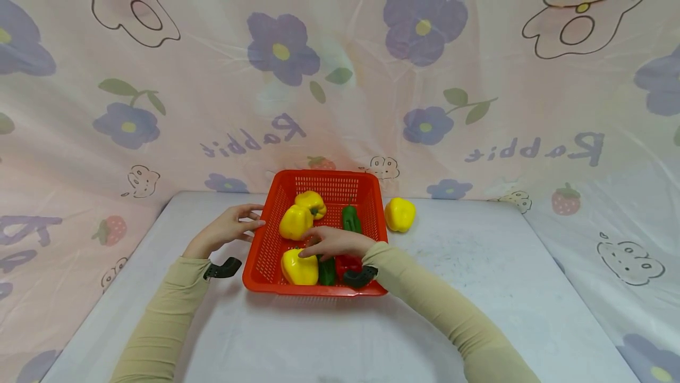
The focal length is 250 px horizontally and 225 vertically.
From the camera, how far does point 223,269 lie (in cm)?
42.9

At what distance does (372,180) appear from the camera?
2.063 feet

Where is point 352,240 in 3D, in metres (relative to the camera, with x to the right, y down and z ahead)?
(0.024, 0.094, 0.426)

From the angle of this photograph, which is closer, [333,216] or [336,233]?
[336,233]

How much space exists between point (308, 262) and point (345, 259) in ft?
0.245

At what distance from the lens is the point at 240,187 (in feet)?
2.305

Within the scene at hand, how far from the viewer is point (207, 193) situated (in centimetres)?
71.5

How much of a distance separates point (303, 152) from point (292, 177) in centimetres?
9.0

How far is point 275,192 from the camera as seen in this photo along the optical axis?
1.944ft

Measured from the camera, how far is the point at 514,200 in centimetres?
71.1

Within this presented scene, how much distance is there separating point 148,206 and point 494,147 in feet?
2.715

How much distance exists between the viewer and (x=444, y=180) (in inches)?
26.09

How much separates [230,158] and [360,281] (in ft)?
1.400

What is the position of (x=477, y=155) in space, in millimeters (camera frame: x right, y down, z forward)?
(317, -90, 565)

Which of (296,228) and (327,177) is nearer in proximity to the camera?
(296,228)

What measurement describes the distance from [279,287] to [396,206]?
0.343 meters

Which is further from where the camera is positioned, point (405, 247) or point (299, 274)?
point (405, 247)

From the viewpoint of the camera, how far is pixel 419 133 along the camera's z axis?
52.6 centimetres

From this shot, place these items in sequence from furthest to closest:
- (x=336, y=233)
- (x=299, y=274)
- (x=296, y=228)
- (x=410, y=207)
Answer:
(x=410, y=207) > (x=296, y=228) > (x=299, y=274) > (x=336, y=233)

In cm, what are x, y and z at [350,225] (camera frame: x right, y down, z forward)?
(3.1, 9.6, 61.1)

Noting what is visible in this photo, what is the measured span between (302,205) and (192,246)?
0.262 metres

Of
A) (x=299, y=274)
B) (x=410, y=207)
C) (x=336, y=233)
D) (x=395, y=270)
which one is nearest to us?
(x=395, y=270)

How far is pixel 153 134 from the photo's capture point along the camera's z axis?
20.93 inches
